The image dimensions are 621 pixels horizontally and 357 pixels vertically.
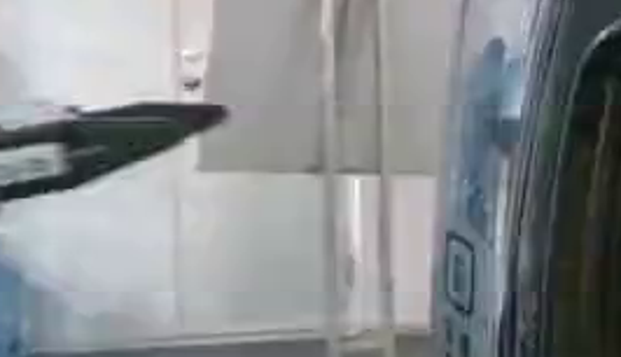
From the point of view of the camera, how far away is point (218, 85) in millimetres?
1463

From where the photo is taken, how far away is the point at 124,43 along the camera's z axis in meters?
3.51

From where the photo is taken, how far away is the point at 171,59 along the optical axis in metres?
3.53

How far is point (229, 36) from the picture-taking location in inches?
57.23

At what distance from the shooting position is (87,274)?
3351 millimetres

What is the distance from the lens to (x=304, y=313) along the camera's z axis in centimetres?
348.1

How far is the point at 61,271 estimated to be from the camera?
3.33m

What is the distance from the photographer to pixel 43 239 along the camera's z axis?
10.924 ft

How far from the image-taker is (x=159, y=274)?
3.40 metres

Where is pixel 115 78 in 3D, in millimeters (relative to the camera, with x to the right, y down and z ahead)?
(-843, -434, 3497)
